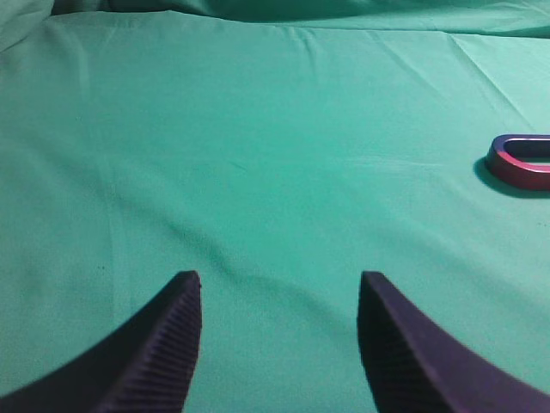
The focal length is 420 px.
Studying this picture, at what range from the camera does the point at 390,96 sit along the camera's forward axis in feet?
1.42

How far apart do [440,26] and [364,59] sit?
0.550 feet

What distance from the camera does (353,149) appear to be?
357 mm

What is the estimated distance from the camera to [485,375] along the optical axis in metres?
0.07

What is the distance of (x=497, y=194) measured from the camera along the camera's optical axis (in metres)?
0.32

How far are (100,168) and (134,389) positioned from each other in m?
0.28

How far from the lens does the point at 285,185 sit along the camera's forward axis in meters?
0.32

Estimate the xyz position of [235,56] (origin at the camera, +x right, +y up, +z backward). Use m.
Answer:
(-0.045, 0.157, -0.490)

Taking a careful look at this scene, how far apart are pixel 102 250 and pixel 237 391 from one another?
12.0 centimetres

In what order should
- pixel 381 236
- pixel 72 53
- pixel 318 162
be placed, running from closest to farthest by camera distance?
pixel 381 236 → pixel 318 162 → pixel 72 53

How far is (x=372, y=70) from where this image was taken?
0.48 meters

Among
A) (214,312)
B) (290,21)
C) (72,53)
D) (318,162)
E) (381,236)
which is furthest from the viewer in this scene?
(290,21)

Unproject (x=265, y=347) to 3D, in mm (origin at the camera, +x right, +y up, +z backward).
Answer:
(-5, -78, -215)

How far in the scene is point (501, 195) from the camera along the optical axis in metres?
0.32

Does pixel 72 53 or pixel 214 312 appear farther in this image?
pixel 72 53

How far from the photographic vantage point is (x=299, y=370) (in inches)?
8.18

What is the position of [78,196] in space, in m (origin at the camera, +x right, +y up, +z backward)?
(-0.135, -0.003, -0.292)

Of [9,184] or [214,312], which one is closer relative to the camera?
[214,312]

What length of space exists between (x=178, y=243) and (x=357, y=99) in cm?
24.8

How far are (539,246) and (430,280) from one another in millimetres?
86

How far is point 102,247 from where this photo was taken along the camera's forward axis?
10.21 inches

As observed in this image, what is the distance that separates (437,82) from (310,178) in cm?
23.1

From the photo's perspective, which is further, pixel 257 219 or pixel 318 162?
pixel 318 162
